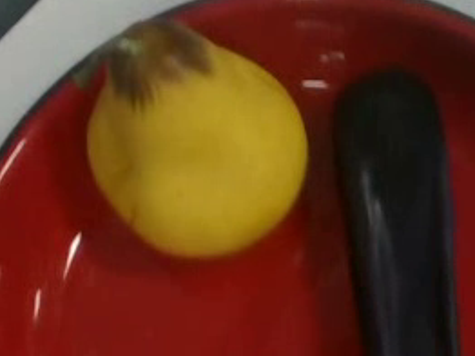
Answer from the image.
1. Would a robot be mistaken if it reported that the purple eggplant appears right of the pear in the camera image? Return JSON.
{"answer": "no"}
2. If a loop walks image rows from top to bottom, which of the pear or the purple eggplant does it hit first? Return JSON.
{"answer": "the pear"}
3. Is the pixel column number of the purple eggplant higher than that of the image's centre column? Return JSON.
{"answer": "yes"}
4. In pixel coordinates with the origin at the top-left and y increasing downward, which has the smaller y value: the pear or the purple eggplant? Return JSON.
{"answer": "the pear"}
